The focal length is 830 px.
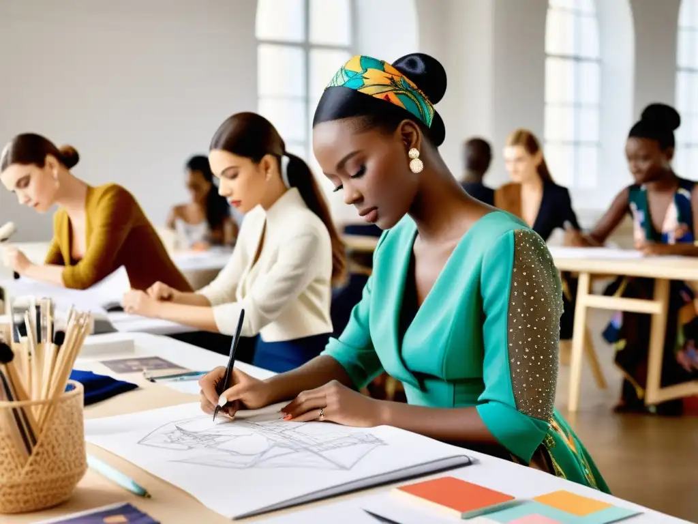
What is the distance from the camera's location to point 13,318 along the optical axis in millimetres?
1691

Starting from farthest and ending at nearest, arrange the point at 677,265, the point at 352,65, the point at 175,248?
1. the point at 175,248
2. the point at 677,265
3. the point at 352,65

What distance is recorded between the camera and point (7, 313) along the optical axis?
217cm

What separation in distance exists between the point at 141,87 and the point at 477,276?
577cm

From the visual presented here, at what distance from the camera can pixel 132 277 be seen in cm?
303

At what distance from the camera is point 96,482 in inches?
36.7

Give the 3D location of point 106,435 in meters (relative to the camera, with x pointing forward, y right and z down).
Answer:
(1.11, -0.32, 0.23)

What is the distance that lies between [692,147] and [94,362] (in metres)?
9.53

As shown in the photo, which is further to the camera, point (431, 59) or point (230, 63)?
point (230, 63)

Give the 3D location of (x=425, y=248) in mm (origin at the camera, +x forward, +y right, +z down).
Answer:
(1366, 126, -23)

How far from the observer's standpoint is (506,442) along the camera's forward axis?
1.17 m

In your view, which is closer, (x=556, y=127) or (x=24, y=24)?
(x=24, y=24)

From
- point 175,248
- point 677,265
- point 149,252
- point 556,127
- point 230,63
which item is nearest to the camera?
point 149,252

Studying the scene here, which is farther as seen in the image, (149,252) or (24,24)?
(24,24)

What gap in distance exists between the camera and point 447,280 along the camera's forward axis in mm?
1270

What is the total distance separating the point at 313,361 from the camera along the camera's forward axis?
1.45 m

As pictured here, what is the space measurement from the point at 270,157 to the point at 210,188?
398 cm

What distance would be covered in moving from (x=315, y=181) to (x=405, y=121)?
1.22 m

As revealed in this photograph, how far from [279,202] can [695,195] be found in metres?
2.62

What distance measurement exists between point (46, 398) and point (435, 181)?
69cm

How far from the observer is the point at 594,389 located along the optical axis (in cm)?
448

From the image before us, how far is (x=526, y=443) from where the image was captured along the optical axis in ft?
3.88

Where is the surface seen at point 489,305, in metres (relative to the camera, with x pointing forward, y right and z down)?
(1.21, 0.21, 0.06)
